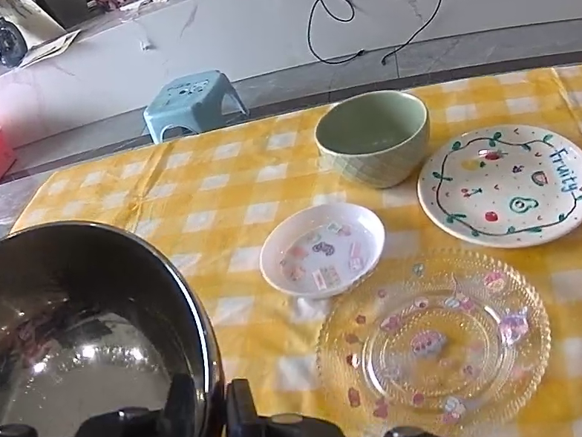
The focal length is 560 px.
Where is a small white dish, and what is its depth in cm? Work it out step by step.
Position in the image: (321, 249)
Edges: (266, 280), (380, 222)
Span in pixels = √((380 − 266)² + (280 − 222)²) = 128 px
Actual span ≈ 9.4 cm
Distance from the camera = focal length × actual span / span in pixels = 560 × 9.4 / 128 = 41.1 cm
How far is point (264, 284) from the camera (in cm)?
41.3
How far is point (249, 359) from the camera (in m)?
0.370
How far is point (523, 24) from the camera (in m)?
1.231
